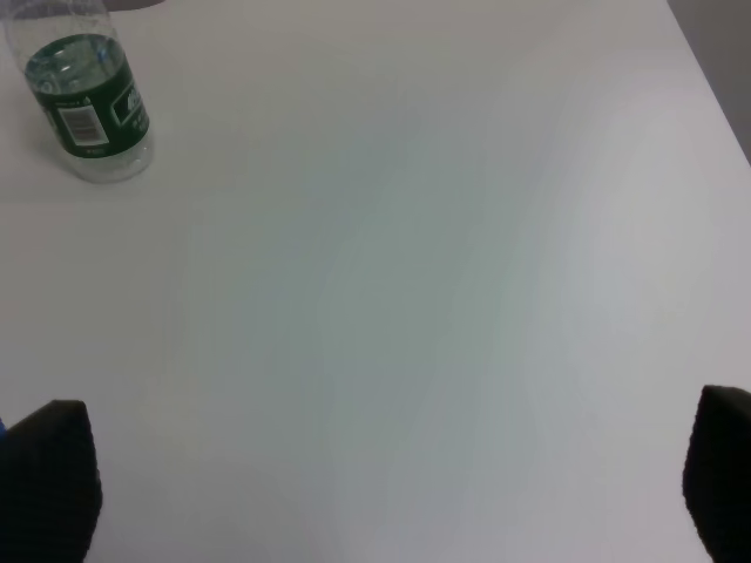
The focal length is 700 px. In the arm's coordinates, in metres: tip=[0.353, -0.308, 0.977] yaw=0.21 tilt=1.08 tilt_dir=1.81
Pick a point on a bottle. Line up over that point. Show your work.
Bottle: pixel (68, 53)
Going straight down, the gripper lands: below the image
Offset right in the image ≈ -0.175 m
Offset up in the image ≈ 0.293 m
Image right, in the arm's axes = (cos(yaw), sin(yaw)) = (cos(0.21), sin(0.21)) = (0.978, 0.208)
Image up, in the arm's axes = (-sin(yaw), cos(yaw)) = (-0.208, 0.978)
Move = offset right × image right + offset up × image up = -0.175 × (0.978, 0.208) + 0.293 × (-0.208, 0.978) = (-0.232, 0.250) m
Target = tip + move = (0.353, -0.308) + (-0.232, 0.250) = (0.121, -0.058) m
Distance to move = √((-0.232)² + 0.250²) = 0.341 m
Already lined up (within 0.02 m)? 0.341 ≥ 0.02, so no
